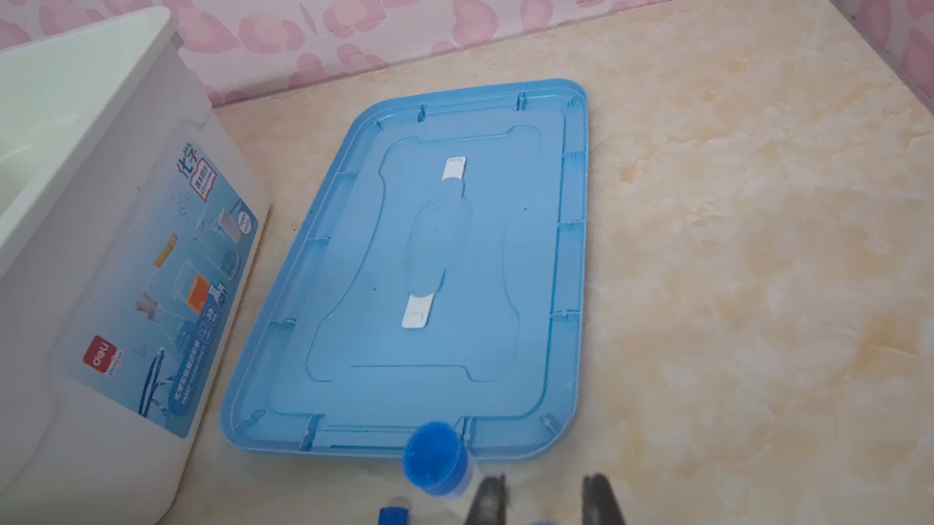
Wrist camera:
[request] A helper must lay a rope straight from the camera to one object. Which requires the shortest rope, the blue cap at pixel <434, 456> or the blue lid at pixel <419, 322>?
[reply] the blue cap
[request] If you moved each item into the custom-cut foam slot meant for the other, which would drop in easily, the blue lid or the blue cap at pixel <434, 456>?
[reply] the blue cap
[request] If an opening were sized for the blue lid but the blue cap at pixel <434, 456> needed to pass through, would it be too wide or too narrow?
[reply] too wide
